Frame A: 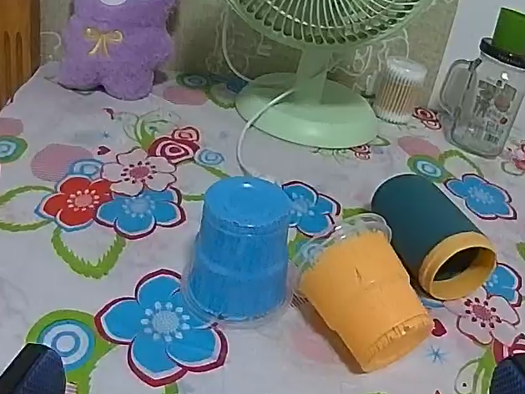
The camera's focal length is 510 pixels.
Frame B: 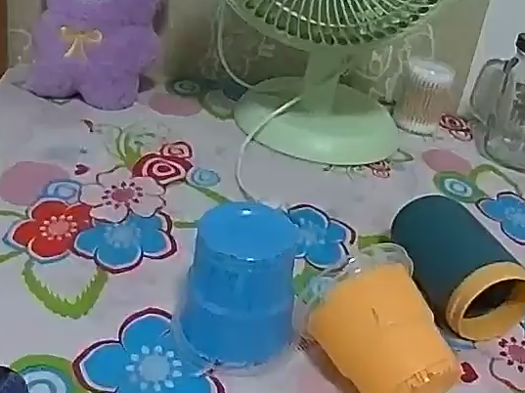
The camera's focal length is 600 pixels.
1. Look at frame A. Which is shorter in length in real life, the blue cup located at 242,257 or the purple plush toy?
The blue cup.
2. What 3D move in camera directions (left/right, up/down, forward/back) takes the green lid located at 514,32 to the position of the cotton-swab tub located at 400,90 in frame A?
Left 12.7 cm, down 6.0 cm, forward 9.1 cm.
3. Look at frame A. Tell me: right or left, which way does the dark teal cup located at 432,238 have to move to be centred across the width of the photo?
Left.
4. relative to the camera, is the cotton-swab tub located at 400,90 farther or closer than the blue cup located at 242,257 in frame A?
Farther.
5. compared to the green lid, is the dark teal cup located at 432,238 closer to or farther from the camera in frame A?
Closer.
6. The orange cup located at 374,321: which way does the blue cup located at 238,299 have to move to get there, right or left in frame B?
Right.
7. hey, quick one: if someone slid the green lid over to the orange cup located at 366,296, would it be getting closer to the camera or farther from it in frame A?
Closer.
